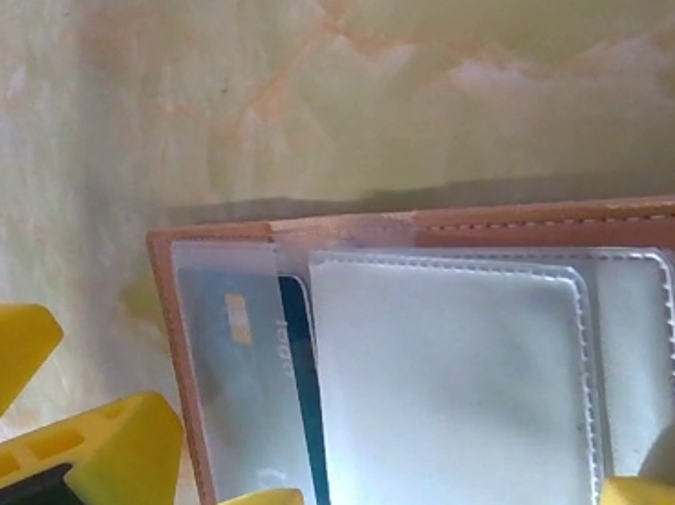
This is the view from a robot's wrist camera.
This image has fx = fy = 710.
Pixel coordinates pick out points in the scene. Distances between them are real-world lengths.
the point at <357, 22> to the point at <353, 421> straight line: 7.6 centimeters
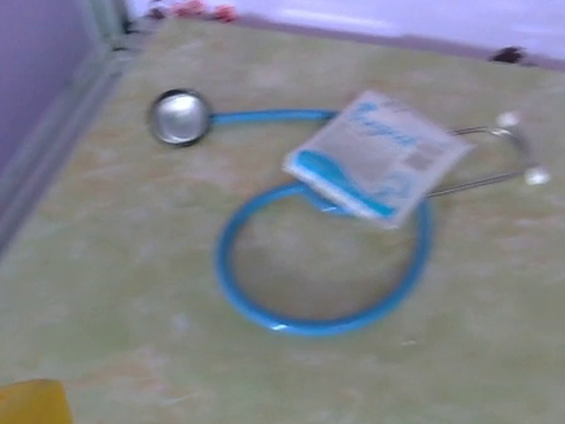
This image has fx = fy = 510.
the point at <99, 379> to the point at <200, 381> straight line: 5.8 centimeters
